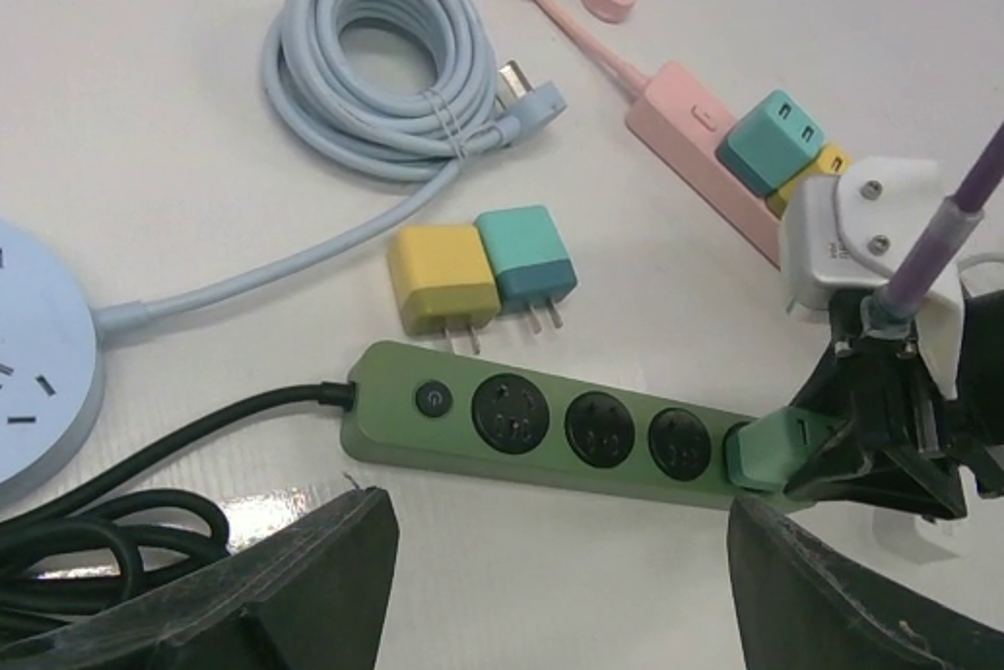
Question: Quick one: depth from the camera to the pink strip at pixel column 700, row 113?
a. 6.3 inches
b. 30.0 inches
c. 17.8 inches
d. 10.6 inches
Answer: c.

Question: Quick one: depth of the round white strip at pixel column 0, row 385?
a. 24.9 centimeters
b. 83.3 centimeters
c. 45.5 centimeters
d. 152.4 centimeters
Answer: a.

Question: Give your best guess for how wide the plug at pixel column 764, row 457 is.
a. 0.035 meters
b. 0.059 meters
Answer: a.

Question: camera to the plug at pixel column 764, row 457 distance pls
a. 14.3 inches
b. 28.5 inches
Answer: a.

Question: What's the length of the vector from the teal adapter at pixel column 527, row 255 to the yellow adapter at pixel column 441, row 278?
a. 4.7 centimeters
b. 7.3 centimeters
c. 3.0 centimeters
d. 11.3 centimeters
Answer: a.

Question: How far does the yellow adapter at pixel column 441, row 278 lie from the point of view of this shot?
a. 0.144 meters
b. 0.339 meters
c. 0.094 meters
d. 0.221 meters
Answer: b.

